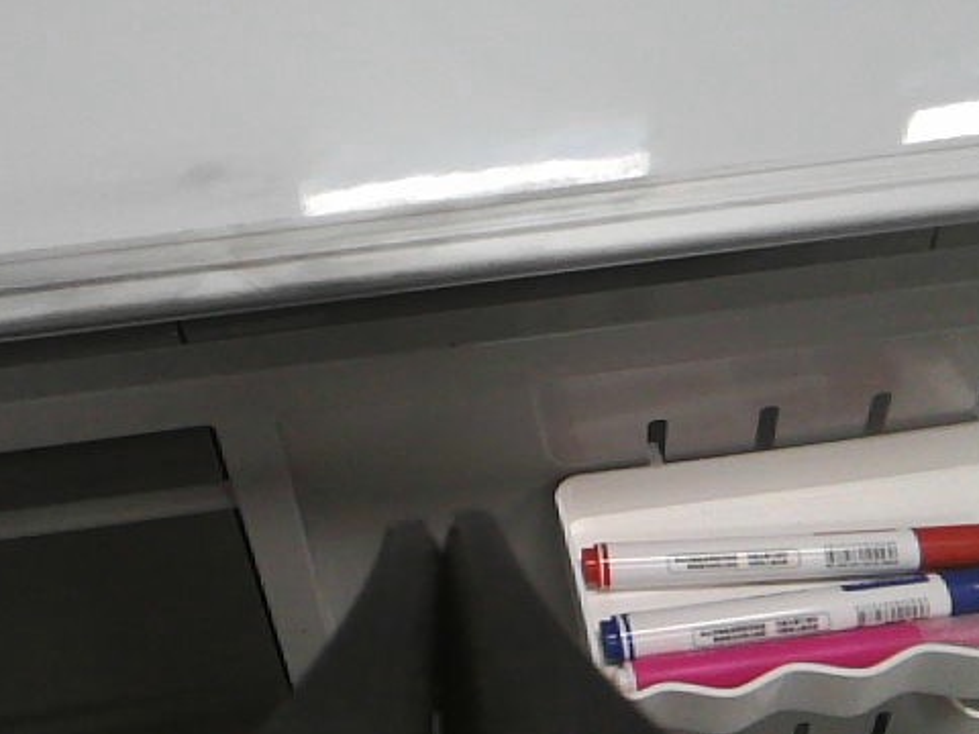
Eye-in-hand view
- the blue marker at column 818, row 610 L/R: Right
- the white tray at column 763, row 686 gripper-relative location: 0.099 metres right, then 0.144 metres down, then 0.151 metres forward
- L/R of the red marker at column 796, row 557 w.r.t. gripper: Right
